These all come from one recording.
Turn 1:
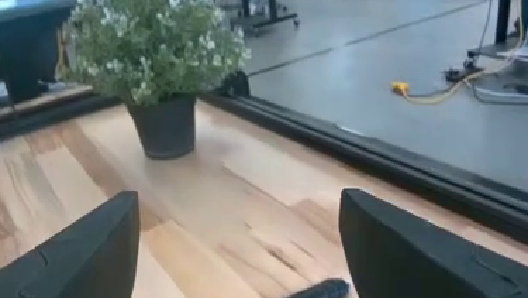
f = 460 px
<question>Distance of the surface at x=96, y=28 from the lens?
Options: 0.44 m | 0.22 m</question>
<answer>0.44 m</answer>
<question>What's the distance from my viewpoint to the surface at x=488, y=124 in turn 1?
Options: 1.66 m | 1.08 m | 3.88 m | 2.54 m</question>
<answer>2.54 m</answer>
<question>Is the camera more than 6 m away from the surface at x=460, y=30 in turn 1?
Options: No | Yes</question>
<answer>No</answer>
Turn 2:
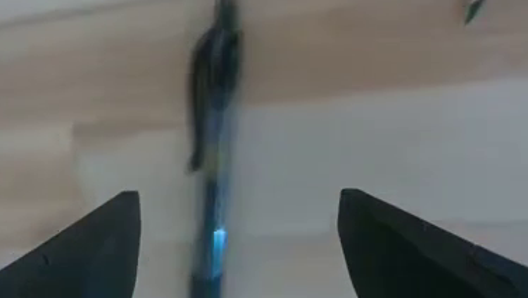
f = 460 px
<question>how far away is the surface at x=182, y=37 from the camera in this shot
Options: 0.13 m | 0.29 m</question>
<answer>0.13 m</answer>
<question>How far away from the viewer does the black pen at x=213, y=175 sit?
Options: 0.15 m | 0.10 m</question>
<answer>0.15 m</answer>
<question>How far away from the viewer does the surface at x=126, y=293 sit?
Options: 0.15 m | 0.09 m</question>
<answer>0.09 m</answer>
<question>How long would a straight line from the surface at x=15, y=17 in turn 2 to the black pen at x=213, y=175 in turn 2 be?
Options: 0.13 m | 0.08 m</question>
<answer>0.08 m</answer>
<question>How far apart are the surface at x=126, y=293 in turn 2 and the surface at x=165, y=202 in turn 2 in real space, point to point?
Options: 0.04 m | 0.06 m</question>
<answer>0.06 m</answer>
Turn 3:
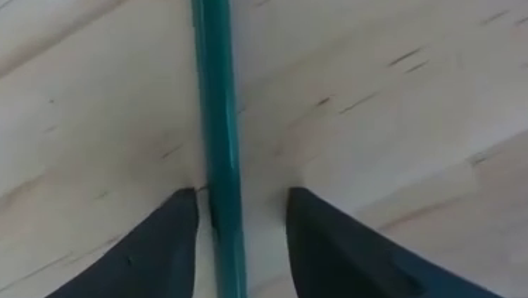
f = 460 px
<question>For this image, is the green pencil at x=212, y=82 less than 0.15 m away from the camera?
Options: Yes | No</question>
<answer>Yes</answer>
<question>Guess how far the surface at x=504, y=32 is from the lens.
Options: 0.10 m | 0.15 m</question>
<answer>0.10 m</answer>
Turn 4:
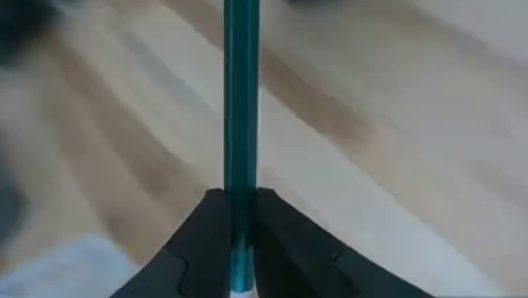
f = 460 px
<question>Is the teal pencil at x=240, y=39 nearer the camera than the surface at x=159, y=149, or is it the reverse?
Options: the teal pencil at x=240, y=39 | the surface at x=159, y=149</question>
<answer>the teal pencil at x=240, y=39</answer>
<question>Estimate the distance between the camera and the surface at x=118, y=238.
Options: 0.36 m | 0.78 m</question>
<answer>0.36 m</answer>
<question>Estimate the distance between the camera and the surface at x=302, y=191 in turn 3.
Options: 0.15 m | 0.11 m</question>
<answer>0.11 m</answer>
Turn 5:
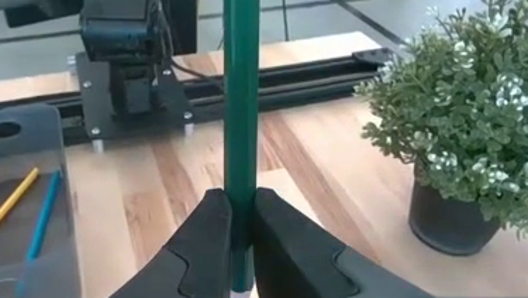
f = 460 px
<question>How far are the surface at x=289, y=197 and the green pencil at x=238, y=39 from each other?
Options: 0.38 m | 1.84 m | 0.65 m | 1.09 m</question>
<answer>0.38 m</answer>
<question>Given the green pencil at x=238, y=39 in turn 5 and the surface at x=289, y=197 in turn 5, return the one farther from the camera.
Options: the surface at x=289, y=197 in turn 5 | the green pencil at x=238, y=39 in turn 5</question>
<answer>the surface at x=289, y=197 in turn 5</answer>
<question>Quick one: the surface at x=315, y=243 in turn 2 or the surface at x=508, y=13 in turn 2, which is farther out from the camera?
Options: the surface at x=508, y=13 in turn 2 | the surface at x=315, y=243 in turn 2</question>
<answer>the surface at x=315, y=243 in turn 2</answer>
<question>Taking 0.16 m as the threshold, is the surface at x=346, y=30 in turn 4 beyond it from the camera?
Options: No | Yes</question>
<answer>Yes</answer>
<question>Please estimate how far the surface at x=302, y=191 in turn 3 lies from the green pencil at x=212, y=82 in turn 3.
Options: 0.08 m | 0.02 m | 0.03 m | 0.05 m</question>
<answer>0.03 m</answer>
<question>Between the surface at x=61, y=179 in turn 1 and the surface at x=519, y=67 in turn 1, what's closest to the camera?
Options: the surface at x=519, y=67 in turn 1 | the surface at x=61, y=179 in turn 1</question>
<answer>the surface at x=61, y=179 in turn 1</answer>
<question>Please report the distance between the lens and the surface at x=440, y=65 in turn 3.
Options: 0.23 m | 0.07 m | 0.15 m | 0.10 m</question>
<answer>0.10 m</answer>
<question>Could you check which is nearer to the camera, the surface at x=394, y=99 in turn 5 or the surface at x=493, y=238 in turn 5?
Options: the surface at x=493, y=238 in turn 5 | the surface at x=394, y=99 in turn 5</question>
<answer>the surface at x=394, y=99 in turn 5</answer>
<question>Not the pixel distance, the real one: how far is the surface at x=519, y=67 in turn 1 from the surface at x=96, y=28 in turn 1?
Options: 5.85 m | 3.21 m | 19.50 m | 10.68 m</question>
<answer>3.21 m</answer>
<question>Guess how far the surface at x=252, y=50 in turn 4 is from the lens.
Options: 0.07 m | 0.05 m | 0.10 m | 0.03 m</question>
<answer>0.10 m</answer>
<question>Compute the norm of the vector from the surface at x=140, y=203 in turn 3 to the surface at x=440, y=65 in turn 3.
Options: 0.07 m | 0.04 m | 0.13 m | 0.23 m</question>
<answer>0.07 m</answer>
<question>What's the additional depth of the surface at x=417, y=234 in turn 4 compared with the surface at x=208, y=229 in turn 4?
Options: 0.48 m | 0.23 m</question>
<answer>0.23 m</answer>
